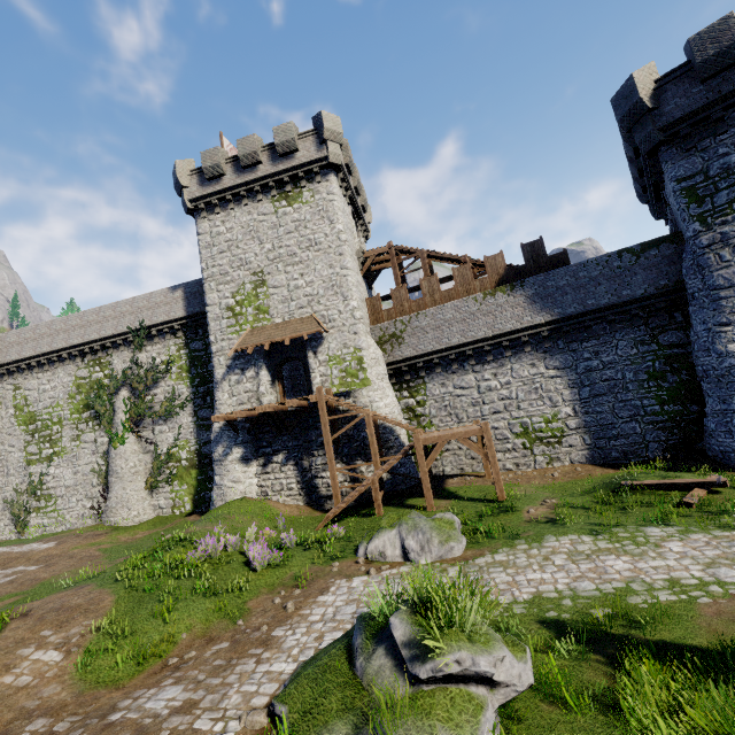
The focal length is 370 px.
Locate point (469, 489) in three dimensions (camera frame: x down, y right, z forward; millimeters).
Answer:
(5736, 4766, 17234)

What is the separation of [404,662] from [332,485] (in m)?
13.6

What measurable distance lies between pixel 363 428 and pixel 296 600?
1065cm

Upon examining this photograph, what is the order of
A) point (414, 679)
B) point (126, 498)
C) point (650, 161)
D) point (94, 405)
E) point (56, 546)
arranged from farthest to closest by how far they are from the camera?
1. point (94, 405)
2. point (126, 498)
3. point (56, 546)
4. point (650, 161)
5. point (414, 679)

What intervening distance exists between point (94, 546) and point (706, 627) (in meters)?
26.6

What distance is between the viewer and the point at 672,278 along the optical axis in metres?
17.0

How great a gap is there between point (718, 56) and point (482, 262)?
11.7 metres

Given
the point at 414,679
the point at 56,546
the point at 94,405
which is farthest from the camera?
the point at 94,405

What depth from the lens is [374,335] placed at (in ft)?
77.0

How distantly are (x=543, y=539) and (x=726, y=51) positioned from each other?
1930 cm

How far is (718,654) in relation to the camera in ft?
17.9

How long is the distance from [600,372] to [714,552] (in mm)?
11213

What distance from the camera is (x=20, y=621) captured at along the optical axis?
9.69 m

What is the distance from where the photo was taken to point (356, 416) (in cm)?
2077

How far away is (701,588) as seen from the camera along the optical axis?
289 inches

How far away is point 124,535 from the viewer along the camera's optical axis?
891 inches

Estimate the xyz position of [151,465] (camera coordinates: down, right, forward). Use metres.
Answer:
(7.03, -15.51, 26.33)

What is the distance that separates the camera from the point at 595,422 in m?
18.4

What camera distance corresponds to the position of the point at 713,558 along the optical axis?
8.37 m

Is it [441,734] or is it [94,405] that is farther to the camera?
[94,405]

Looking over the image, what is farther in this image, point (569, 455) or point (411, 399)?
point (411, 399)

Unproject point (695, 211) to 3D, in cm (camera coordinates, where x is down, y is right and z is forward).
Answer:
(-645, 1359, 1523)

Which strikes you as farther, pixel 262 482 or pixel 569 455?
pixel 262 482
